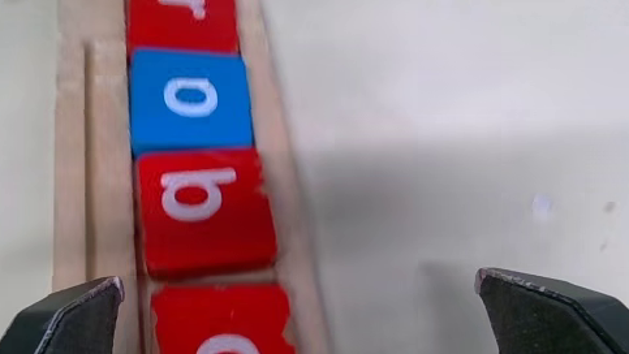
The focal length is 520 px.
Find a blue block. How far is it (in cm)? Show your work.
Pixel: (189, 98)
Edge pixels: (131, 103), (247, 93)
Size in the image = √((247 − 131)² + (103 − 93)²) = 116 px
Physical size ≈ 3.1 cm
Distance from the camera = focal length × physical size / size in the image = 520 × 3.1 / 116 = 13.9 cm
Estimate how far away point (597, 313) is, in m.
0.072
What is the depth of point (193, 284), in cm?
11.5
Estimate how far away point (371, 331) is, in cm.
11.7
